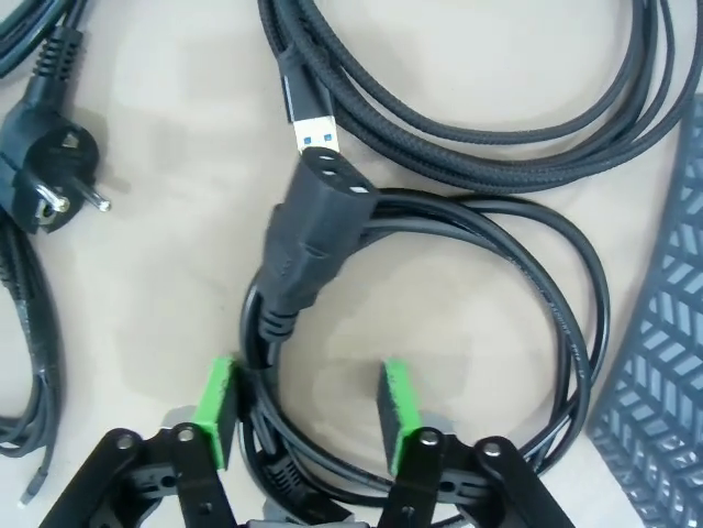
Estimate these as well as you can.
[request] At what distance from the camera does the black connector seen at (313, 231) appear?
[reply] roughly 9.0 cm
[request] For this image, determine the depth of the surface at (479, 427).
[reply] roughly 17.2 cm
[request] Compared with the surface at (569, 340), is the surface at (473, 112) closer to the camera? Write 1 for yes and 0 for no.
[reply] 1
